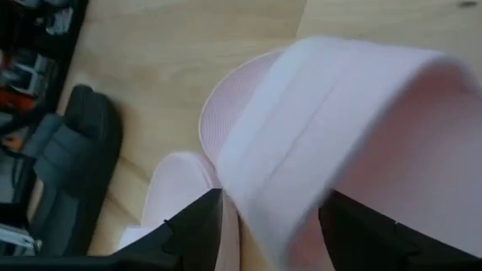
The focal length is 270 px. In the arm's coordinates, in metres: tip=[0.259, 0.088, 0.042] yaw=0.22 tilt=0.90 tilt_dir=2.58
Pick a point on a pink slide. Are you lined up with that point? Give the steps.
Pink slide: at (363, 118)
Going straight down, the gripper lands at: (271, 199)
Error right in the image ≈ 0.038 m
Error up in the image ≈ 0.026 m
Image right, in the arm's axes = (cos(yaw), sin(yaw)) = (cos(0.22), sin(0.22)) = (0.976, 0.218)
Image up, in the arm's axes = (-sin(yaw), cos(yaw)) = (-0.218, 0.976)
Move = error right × image right + error up × image up = 0.038 × (0.976, 0.218) + 0.026 × (-0.218, 0.976) = (0.031, 0.034) m
New position = tip + move = (0.259, 0.088) + (0.031, 0.034) = (0.290, 0.122) m
Distance to move = √(0.031² + 0.034²) = 0.046 m
Lined up (within 0.02 m)? 0.046 ≥ 0.02, so no
